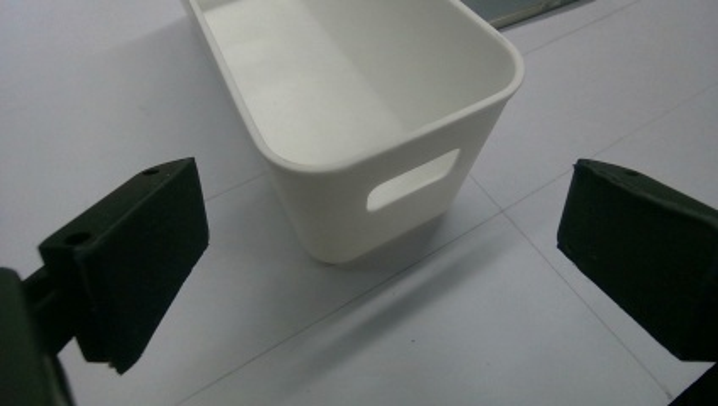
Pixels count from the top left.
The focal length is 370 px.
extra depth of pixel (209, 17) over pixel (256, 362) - 12.8cm
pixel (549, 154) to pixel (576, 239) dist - 15.9cm
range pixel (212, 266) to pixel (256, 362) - 5.5cm
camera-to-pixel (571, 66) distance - 26.3cm
